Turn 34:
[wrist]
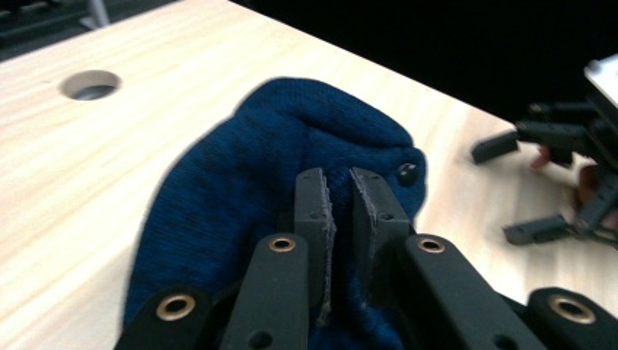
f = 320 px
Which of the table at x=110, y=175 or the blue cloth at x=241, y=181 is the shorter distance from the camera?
The blue cloth, it seems.
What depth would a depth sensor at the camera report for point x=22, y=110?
Approximately 0.269 meters.
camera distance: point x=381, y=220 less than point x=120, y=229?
yes
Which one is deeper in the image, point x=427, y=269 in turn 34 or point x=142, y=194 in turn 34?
It would be point x=142, y=194 in turn 34.
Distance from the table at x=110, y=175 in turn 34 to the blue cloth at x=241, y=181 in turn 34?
I'd say 0.178 meters.
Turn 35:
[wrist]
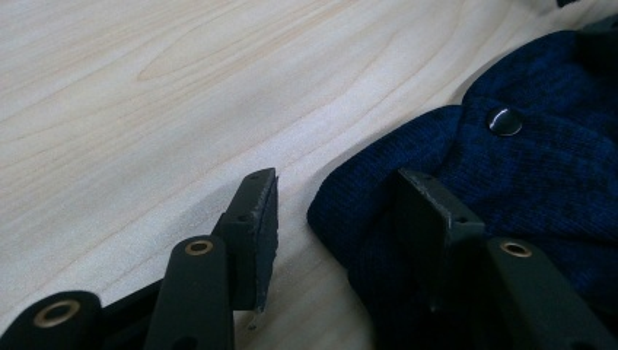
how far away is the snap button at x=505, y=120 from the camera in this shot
The camera is 0.102 meters from the snap button at x=505, y=120.
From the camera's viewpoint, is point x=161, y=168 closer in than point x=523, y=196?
no
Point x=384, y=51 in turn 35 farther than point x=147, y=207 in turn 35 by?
0.042 meters behind.
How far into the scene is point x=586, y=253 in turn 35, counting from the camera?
The depth is 0.083 meters.
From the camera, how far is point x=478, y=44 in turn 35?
About 0.162 meters.
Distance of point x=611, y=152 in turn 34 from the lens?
It's about 0.229 meters away.
